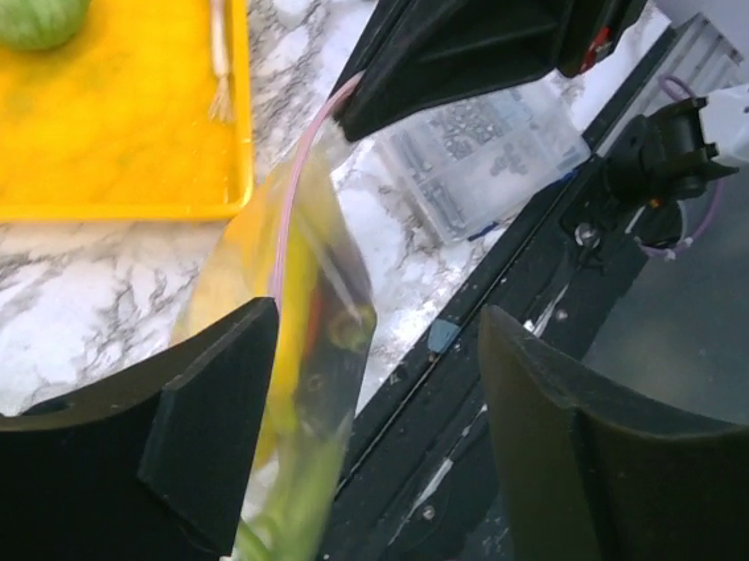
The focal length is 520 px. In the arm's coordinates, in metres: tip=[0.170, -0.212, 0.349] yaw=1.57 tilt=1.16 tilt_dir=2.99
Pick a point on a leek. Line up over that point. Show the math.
Leek: pixel (217, 23)
Going straight down, the gripper lands at: (270, 366)
Gap right in the image ≈ -0.070 m
Gap up in the image ≈ 0.311 m
Image right, in the arm's axes = (cos(yaw), sin(yaw)) = (cos(1.57), sin(1.57)) = (0.001, 1.000)
Image up, in the arm's axes = (-sin(yaw), cos(yaw)) = (-1.000, 0.001)
Move = gap right · image right + gap up · image up = -0.070 · (0.001, 1.000) + 0.311 · (-1.000, 0.001) = (-0.311, -0.070) m
Target = tip + move = (0.170, -0.212) + (-0.311, -0.070) = (-0.141, -0.282) m
Distance to move = √((-0.311)² + (-0.070)²) = 0.319 m
Lined up before the move (within 0.02 m)? 0.319 ≥ 0.02, so no
